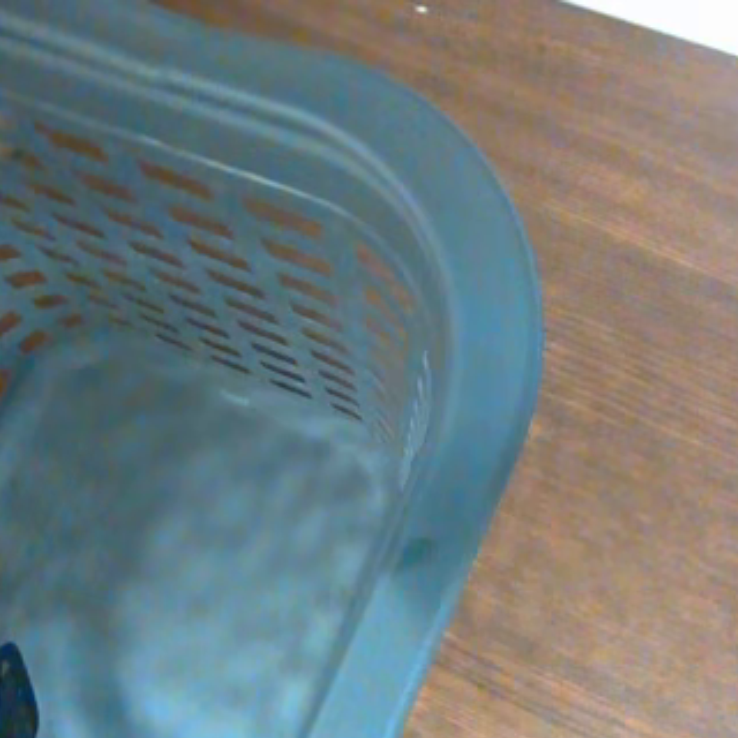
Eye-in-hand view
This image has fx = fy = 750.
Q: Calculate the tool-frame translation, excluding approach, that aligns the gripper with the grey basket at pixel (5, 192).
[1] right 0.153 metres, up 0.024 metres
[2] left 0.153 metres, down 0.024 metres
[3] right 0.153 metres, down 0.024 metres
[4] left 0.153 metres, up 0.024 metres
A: [4]
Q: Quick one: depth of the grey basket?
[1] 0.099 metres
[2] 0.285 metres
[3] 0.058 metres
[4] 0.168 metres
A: [2]
